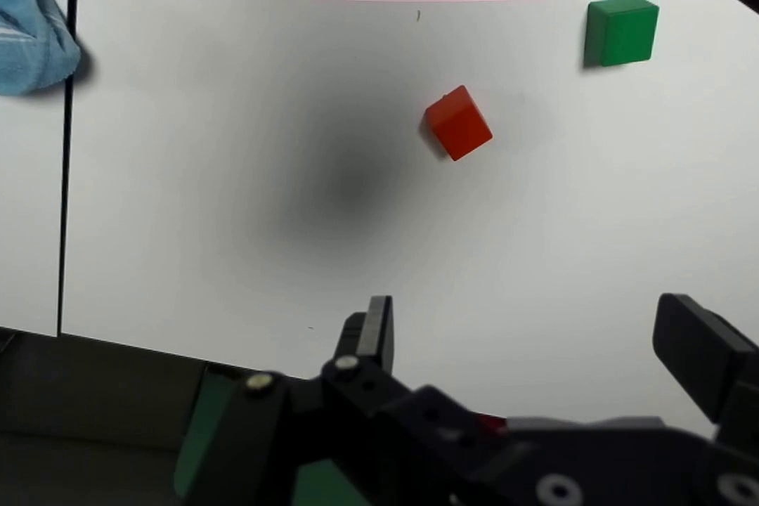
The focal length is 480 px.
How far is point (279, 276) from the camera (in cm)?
66.7
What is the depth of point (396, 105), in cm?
53.3
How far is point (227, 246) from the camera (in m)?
0.627
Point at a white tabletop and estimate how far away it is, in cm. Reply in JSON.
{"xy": [581, 211], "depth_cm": 64.9}
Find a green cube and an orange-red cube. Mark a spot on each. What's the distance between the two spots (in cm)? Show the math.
Green cube: pixel (623, 32), depth ~ 46.2 cm
Orange-red cube: pixel (459, 124), depth ~ 50.0 cm
Gap across the image ~ 17.3 cm
Depth gap = 50.0 - 46.2 = 3.8 cm
Straight-line distance = sqrt(gap across the image**2 + depth gap**2) = sqrt(17.3**2 + 3.8**2) = 17.7 cm
